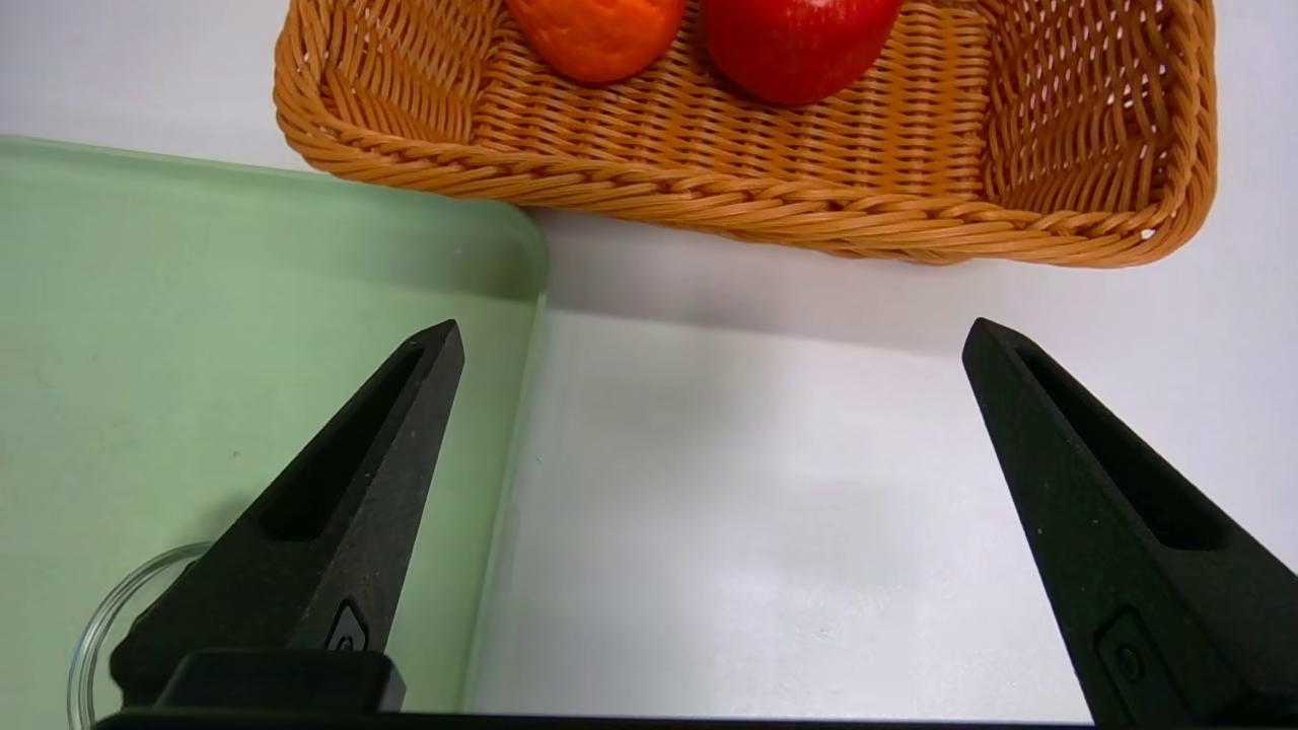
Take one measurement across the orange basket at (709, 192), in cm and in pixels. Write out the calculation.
True size ≈ 28.5 cm
Opposite edges: (284, 134), (1217, 134)
Size in the image = 1217 − 284 = 933 px
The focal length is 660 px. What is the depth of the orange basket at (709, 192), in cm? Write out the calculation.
Depth = focal length × true size ÷ size in the image = 660 × 28.5 ÷ 933 = 20.2 cm
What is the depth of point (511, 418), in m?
0.272
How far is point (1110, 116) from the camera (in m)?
0.223
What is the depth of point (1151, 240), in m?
0.190
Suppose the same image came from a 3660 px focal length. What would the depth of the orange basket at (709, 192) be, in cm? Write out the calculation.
Depth = focal length × true size ÷ size in the image = 3660 × 28.5 ÷ 933 = 111.8 cm
